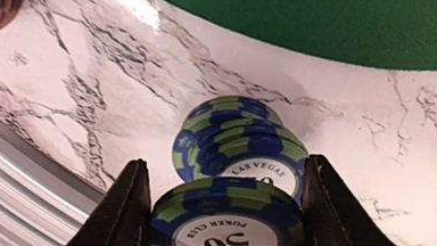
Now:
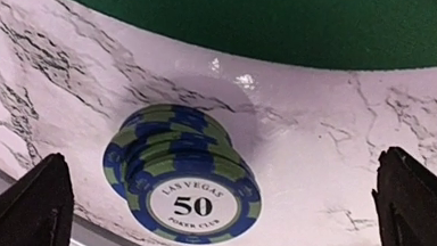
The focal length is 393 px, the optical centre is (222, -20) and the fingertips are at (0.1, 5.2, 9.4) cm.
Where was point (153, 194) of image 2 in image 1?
[223, 174]
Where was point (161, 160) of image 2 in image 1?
[235, 142]
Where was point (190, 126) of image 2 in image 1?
[258, 115]
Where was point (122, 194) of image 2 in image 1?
[186, 177]
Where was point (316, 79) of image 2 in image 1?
[363, 76]
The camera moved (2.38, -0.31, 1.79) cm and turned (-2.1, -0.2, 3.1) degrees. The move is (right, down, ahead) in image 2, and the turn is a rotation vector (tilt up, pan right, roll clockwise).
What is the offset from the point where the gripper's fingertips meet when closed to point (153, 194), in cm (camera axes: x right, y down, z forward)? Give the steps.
Same point in image 1: (223, 174)
Lens distortion: too large to triangulate
Depth ≈ 9.9 cm
Right of the camera ≈ -1.9 cm
Down from the camera ≈ 6.1 cm
From the fingertips = (right, down, depth) − fingertips = (-1.9, 6.1, 9.9) − (0.1, 5.2, 9.4) = (-2.0, 0.9, 0.5) cm
Would the fingertips close on that exact spot? maybe
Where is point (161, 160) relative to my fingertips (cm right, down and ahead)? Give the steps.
Same point in image 1: (235, 142)
Lens distortion: too large to triangulate
Depth ≈ 9.7 cm
Right of the camera ≈ -1.6 cm
Down from the camera ≈ 4.8 cm
From the fingertips = (right, down, depth) − fingertips = (-1.6, 4.8, 9.7) − (0.1, 5.2, 9.4) = (-1.7, -0.4, 0.3) cm
Would the fingertips close on that exact spot? yes
